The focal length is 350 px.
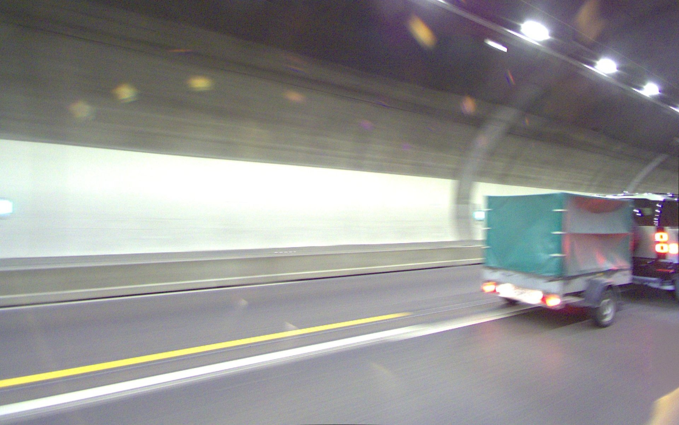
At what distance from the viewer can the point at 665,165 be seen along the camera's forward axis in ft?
93.1

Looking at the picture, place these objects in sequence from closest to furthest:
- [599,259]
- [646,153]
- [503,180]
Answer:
[599,259], [503,180], [646,153]

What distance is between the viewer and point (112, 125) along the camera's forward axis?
32.2 feet

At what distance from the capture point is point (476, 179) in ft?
60.0

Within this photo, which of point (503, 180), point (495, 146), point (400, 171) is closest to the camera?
point (400, 171)

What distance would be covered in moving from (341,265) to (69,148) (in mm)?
8187

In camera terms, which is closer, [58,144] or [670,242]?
[670,242]

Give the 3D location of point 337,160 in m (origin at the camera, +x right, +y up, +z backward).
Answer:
(-0.17, 2.08, -13.79)

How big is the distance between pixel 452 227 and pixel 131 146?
9.83 metres

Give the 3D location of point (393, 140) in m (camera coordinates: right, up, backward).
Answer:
(2.13, 2.99, -14.57)

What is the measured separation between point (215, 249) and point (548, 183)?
20.4m

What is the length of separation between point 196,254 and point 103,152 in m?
3.85

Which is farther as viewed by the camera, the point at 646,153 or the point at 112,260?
the point at 646,153

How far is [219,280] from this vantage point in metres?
6.64

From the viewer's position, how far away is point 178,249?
11.0 m

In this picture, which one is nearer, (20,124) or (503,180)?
(20,124)

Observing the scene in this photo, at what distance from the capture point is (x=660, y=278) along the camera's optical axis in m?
5.29

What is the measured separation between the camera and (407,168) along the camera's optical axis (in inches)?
620

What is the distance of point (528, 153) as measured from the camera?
19.4m

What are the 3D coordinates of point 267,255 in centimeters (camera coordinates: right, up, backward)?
(-260, -134, -1205)

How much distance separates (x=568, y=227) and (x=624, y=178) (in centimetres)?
2914

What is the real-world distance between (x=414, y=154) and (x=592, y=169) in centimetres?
1578

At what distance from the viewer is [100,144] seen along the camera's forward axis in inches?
390
